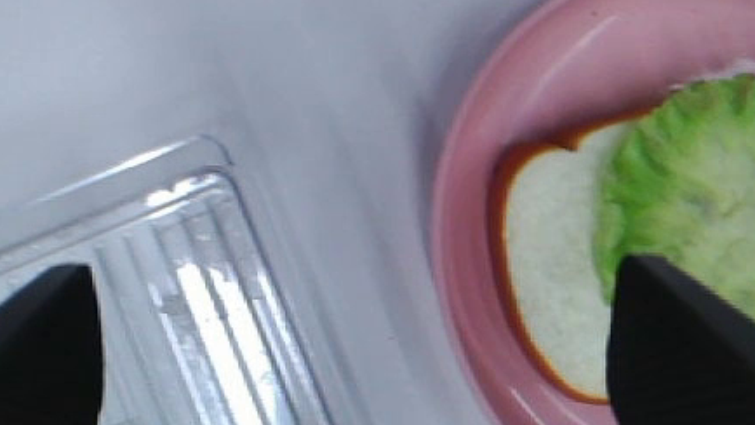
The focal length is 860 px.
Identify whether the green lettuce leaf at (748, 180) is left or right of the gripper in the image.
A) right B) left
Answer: A
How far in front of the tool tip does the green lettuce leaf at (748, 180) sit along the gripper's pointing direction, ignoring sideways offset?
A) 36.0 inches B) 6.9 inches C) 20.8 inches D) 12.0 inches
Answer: B
